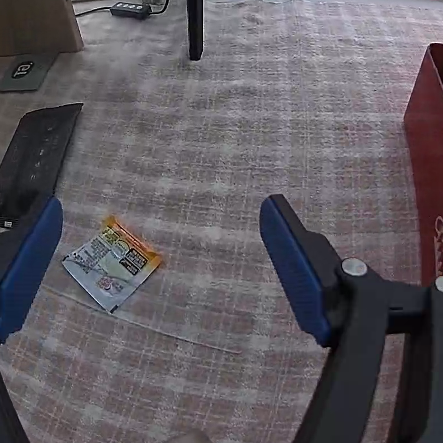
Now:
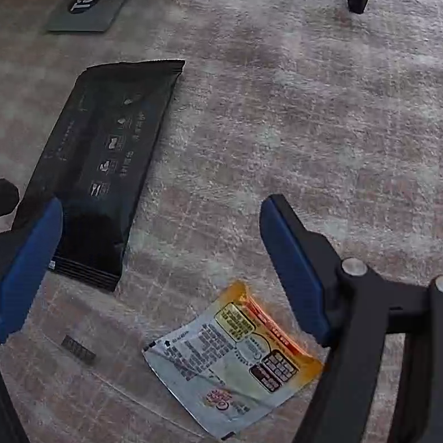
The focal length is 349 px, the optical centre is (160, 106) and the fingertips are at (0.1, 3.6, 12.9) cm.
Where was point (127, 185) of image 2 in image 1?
[50, 173]
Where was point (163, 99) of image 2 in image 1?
[70, 125]
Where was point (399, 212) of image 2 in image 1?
[206, 171]
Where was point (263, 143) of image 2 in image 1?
[125, 143]
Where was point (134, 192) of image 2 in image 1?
[54, 176]
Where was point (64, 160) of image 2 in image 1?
[14, 167]
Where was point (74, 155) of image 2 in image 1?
[19, 163]
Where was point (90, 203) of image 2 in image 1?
[28, 184]
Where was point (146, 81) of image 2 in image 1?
[60, 116]
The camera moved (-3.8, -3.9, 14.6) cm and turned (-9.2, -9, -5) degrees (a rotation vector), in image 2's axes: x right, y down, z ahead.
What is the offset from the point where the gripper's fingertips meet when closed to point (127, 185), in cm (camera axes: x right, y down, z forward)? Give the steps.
In image 1: (50, 173)
Lens distortion: small
Without the rotation = (50, 173) rotated by (9.2, 9, 5) degrees = (106, 108)
Disparity in y = 108 - 185 = -77 px
Pixels from centre = 108 - 106 = 2 px
Depth = (focal length * move down - pixels from centre * move ahead) / disparity = (349 * (-3.9) - 2 * 14.6) / (-77) = (-1361.1 - 29.2) / (-77) = -1390.3 / (-77) = 18.1 cm
Right of the camera = (x - centre x) * depth / focal length = (127 - 160) * 18.1 / 349 = -1.7 cm
Down from the camera = (y - centre y) * depth / focal length = (185 - 106) * 18.1 / 349 = 4.1 cm
Offset = (right, down, depth) - fingertips = (-1.7, 4.1, 18.1) - (0.1, 3.6, 12.9) = (-1.8, 0.5, 5.2) cm
If I closed now, would that point be between the fingertips? no
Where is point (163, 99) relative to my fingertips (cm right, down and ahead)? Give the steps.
In image 1: (70, 125)
Lens distortion: too large to triangulate
Estimated depth ≈ 21.1 cm
Right of the camera = (x - centre x) * depth / focal length = (163 - 160) * 21.1 / 349 = 0.2 cm
Down from the camera = (y - centre y) * depth / focal length = (99 - 106) * 21.1 / 349 = -0.4 cm
Offset = (right, down, depth) - fingertips = (0.2, -0.4, 21.1) - (0.1, 3.6, 12.9) = (0.1, -4.0, 8.2) cm
If I closed now, would that point be between the fingertips? no
